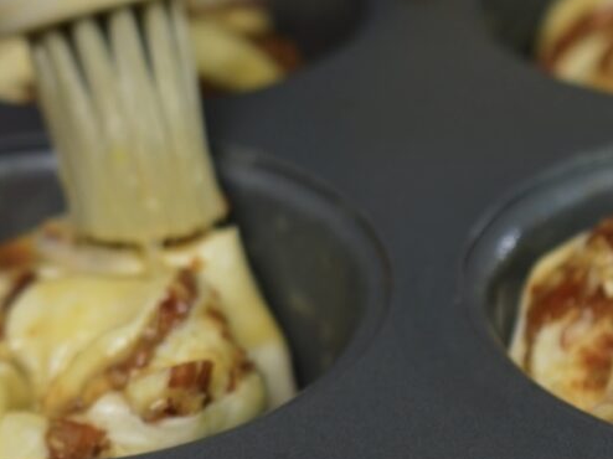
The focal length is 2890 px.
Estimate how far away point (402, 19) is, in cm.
37.7
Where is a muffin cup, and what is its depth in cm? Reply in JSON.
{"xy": [13, 202], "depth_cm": 35.4}
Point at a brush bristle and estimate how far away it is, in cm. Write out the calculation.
Pixel: (128, 123)
Opposite edges: (102, 16), (158, 240)
Apparent span = √((158 − 102)² + (240 − 16)²) = 231 px
Actual span ≈ 2.6 cm
Distance from the camera = focal length × actual span ÷ apparent span = 2890 × 2.6 ÷ 231 = 32.5 cm
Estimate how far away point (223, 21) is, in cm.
39.7
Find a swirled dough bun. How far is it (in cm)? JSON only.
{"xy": [67, 351], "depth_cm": 32.9}
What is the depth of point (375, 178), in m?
0.343
